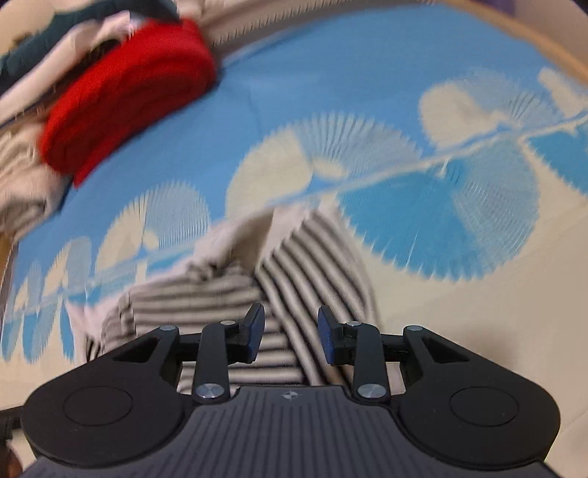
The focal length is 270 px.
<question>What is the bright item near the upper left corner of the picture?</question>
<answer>It is a folded or rolled piece of red fabric.</answer>
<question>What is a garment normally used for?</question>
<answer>Wearing on the body</answer>
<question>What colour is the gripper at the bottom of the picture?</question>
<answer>The gripper is black.</answer>
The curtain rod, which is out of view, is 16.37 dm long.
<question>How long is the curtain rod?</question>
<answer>The curtain rod is 16.37 dm long.</answer>
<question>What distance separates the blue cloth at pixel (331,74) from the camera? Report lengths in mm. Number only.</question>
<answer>466</answer>
